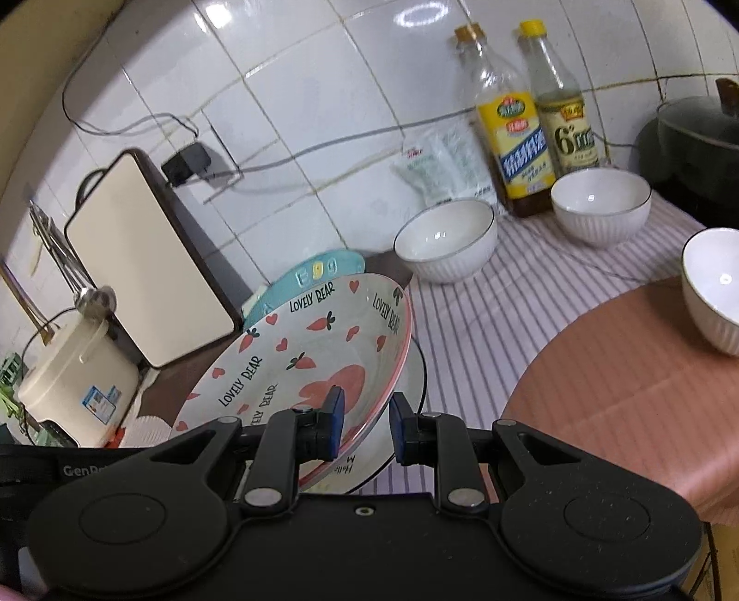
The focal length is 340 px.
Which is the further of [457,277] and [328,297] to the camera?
[457,277]

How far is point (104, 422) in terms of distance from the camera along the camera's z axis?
0.498 m

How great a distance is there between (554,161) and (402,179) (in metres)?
0.223

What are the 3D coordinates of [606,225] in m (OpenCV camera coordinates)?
(0.231, -0.090, 0.258)

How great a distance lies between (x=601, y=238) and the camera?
0.904 ft

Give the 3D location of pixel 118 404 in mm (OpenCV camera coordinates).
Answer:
(-486, 166, 543)

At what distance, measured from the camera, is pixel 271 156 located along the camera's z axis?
0.439 metres

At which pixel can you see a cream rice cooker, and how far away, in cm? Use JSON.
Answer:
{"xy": [79, 379], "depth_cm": 47.0}

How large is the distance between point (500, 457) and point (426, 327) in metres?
0.275

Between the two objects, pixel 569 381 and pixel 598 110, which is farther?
pixel 598 110

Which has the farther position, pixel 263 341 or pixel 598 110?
pixel 598 110

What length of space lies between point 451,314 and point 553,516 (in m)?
0.310

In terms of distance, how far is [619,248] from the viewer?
291 millimetres

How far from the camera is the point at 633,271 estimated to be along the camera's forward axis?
0.260 meters

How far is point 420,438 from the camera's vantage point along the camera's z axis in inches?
3.73

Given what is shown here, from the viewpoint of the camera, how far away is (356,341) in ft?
0.719

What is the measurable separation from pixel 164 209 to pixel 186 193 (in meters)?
0.045

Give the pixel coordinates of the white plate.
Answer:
[370,463]

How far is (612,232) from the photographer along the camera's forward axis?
10.23 inches
